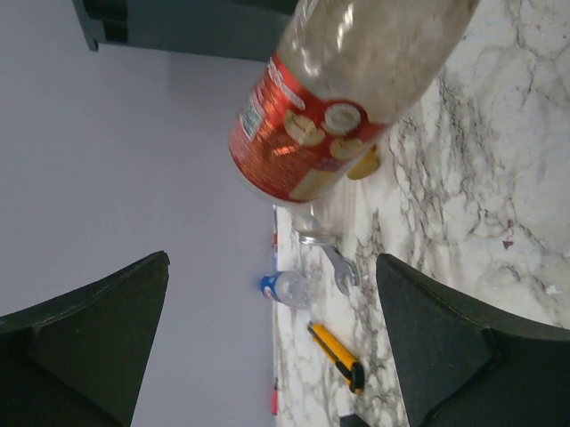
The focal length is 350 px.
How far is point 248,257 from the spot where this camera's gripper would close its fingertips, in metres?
0.606

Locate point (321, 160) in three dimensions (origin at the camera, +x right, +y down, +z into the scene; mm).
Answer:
(13, -21, 130)

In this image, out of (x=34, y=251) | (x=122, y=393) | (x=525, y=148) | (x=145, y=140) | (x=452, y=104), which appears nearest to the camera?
(x=122, y=393)

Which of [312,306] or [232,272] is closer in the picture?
[312,306]

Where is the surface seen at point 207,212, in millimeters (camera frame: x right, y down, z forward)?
(-165, -12, 712)

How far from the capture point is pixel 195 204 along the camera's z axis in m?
0.703

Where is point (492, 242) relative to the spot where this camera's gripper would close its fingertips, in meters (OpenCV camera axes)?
(0.182, 0.002, 0.147)

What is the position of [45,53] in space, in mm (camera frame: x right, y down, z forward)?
(-423, -287, 603)

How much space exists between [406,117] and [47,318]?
38.9 cm

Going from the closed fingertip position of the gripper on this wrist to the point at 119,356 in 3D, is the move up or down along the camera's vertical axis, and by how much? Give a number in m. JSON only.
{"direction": "down", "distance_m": 0.024}

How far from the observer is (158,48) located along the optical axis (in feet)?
1.823

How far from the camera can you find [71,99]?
24.34 inches

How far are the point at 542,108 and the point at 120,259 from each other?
656 millimetres

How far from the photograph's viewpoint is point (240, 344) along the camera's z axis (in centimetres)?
73.7

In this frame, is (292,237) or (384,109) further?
(292,237)

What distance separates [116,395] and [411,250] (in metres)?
0.337

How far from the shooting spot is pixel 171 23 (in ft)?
1.530

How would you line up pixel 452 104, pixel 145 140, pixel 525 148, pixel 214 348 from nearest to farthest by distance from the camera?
pixel 525 148 < pixel 452 104 < pixel 145 140 < pixel 214 348

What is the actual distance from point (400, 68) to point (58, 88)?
2.285ft

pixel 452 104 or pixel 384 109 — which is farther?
pixel 452 104

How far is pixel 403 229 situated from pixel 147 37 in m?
0.451

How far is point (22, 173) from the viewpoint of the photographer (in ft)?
1.918

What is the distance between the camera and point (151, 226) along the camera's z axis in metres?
0.670

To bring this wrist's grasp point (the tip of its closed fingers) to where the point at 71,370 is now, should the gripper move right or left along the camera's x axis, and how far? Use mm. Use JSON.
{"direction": "left", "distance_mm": 45}

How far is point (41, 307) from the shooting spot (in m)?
0.089

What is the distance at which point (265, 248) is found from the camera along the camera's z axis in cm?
76.1

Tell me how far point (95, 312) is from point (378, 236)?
1.242 ft
